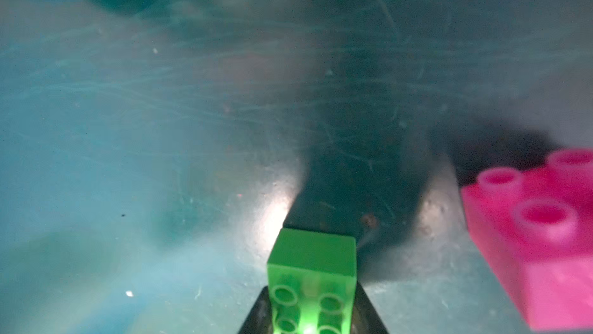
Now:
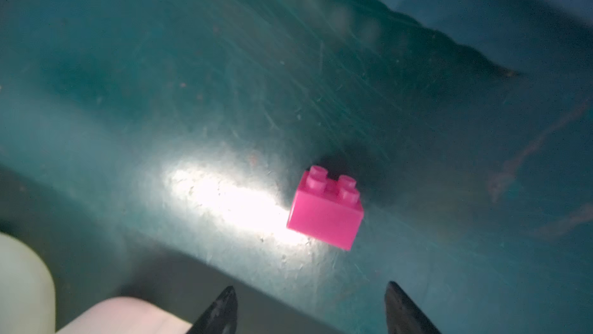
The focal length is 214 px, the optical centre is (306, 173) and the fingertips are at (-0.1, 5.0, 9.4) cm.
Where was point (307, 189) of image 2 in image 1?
[542, 252]
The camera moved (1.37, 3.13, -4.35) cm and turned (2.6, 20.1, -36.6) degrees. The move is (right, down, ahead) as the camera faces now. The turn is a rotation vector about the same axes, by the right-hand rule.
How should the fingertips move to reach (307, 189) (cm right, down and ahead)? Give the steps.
In image 1: (542, 252)
Lens distortion: small
With the camera's turn undone = (542, 252) rotated by (-2.6, -20.1, 36.6) degrees = (354, 327)
Shift in y = 327 - 189 = 138 px
Pixels from centre = 327 - 173 = 154 px
Depth = (focal length * move down - pixels from centre * move ahead) / shift = (214 * 3.13 - 154 * (-4.35)) / 138 = (669.82 - (-669.9)) / 138 = 1339.72 / 138 = 9.7 cm
Right of the camera = (x - centre x) * depth / focal length = (307 - 306) * 9.7 / 214 = 0.0 cm
Down from the camera = (y - centre y) * depth / focal length = (189 - 173) * 9.7 / 214 = 0.7 cm
Offset = (right, down, depth) - fingertips = (0.0, 0.7, 9.7) - (-0.1, 5.0, 9.4) = (0.1, -4.3, 0.3) cm
If I closed now, would that point be between the fingertips? no
